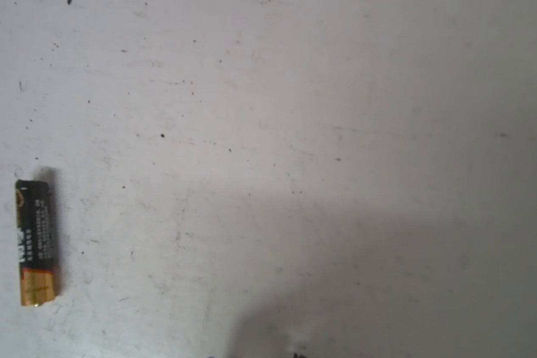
[request] Can you tell how far the battery at (34,219) is from the camera? (Unit: cm) A rough figure will do.
[reply] 10
[request] How long would the battery at (34,219) be if I held it up to a ruler? (Unit: cm) A rough figure will do.
[reply] 4
